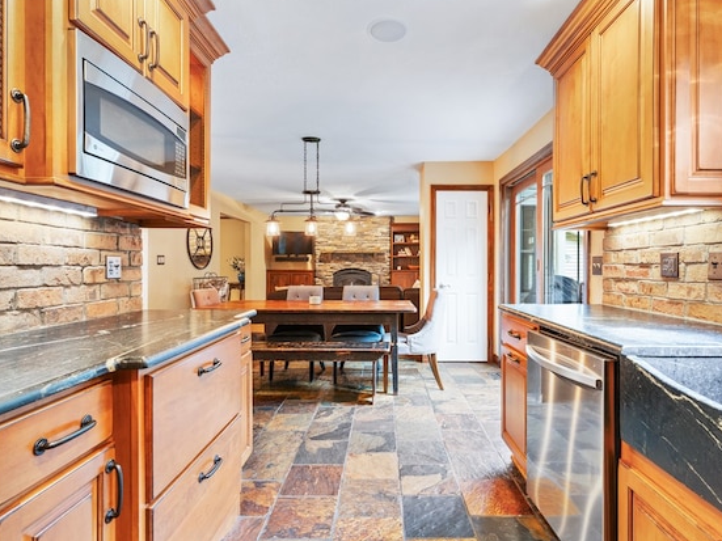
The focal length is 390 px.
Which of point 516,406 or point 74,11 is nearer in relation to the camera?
point 74,11

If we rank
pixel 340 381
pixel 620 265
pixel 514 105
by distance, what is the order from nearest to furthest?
pixel 620 265 < pixel 514 105 < pixel 340 381

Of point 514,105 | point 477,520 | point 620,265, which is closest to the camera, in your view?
point 477,520

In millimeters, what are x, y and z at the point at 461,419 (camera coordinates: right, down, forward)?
(754, 1110, 2844)

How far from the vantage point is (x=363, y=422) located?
112 inches

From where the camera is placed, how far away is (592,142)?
1.72 metres

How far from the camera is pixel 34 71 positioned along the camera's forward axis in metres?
1.10

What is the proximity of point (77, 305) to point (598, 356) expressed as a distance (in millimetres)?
1987

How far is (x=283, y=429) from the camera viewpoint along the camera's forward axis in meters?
2.76

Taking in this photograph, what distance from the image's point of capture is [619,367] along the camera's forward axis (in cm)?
110

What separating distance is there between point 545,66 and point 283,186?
478cm

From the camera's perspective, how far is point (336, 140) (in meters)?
3.93

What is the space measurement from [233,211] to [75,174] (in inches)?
265

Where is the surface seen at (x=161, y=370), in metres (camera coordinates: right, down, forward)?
(-0.55, 0.28, 1.12)

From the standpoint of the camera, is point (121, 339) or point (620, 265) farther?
point (620, 265)

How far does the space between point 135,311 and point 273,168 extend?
3426mm

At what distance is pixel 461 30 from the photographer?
2.06 meters

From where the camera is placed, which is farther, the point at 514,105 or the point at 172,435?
the point at 514,105

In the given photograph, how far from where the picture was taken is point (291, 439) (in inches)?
102

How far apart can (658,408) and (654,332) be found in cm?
53

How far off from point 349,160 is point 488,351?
2.82 metres

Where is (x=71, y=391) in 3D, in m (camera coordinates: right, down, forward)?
(-0.63, 0.26, 0.89)

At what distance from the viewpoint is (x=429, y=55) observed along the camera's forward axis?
2307 mm
